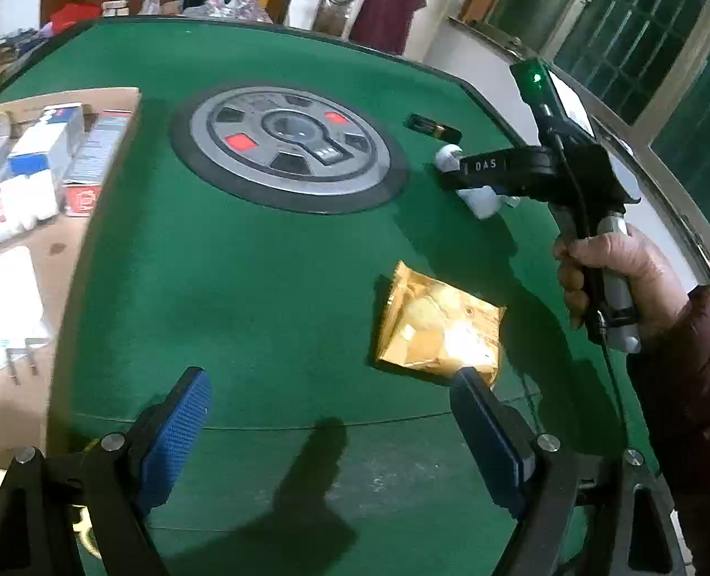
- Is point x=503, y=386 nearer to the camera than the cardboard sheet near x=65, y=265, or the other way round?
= cardboard sheet near x=65, y=265
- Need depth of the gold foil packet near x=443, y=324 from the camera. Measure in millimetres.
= 194
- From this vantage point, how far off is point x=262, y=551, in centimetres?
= 11
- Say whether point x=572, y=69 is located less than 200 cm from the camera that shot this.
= yes
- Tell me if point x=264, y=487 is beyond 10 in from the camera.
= no
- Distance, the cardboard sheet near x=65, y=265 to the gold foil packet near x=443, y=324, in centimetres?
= 22
